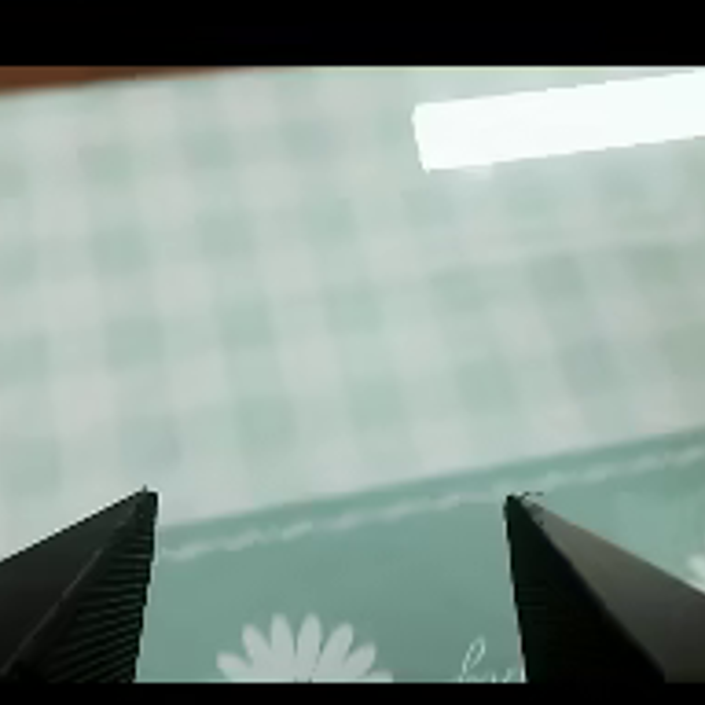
1. Of point (313, 559) and point (203, 108), which sits deeper in the scene?
Point (203, 108)
2. Of point (350, 622) and point (677, 313), which sits deeper in the scene?
Point (677, 313)
